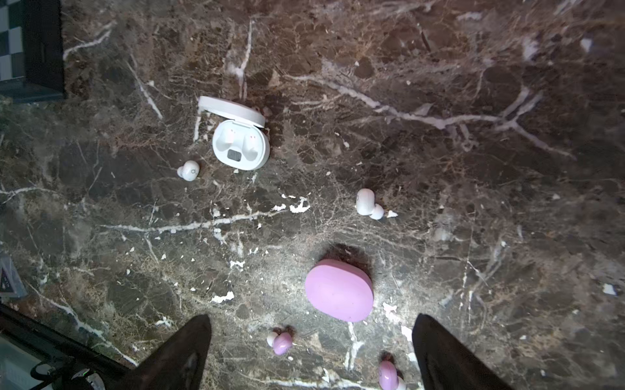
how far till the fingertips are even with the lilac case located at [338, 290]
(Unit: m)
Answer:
0.070
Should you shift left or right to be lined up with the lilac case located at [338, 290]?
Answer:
right
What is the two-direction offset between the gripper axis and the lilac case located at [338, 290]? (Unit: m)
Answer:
right 0.025 / down 0.056
